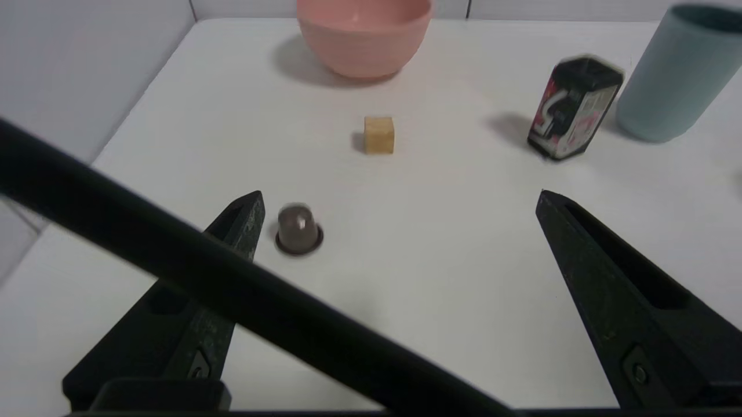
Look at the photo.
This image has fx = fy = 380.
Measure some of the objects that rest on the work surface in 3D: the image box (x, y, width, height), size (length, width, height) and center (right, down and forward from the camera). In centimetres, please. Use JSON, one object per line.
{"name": "gray knob", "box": [276, 204, 47, 51], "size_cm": [2.6, 2.5, 2.8], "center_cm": [-5.2, 1.6, 26.4]}

